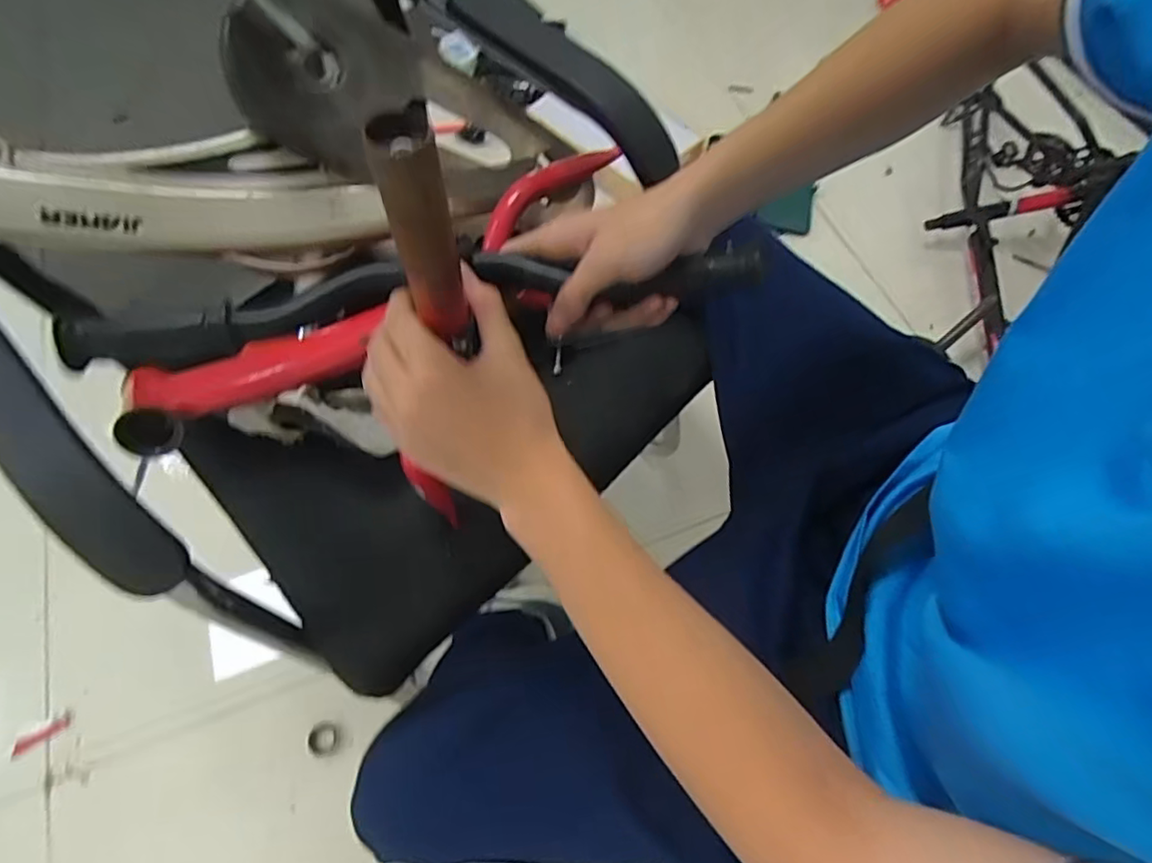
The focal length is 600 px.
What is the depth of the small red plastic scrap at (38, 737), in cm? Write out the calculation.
Edges: (10, 751), (74, 715)
Actual span ≈ 10.8 cm
Span in pixels = sqrt((74 - 10)^2 + (751 - 715)^2) = 73 px
Depth = focal length * actual span / span in pixels = 600 * 10.8 / 73 = 88.8 cm
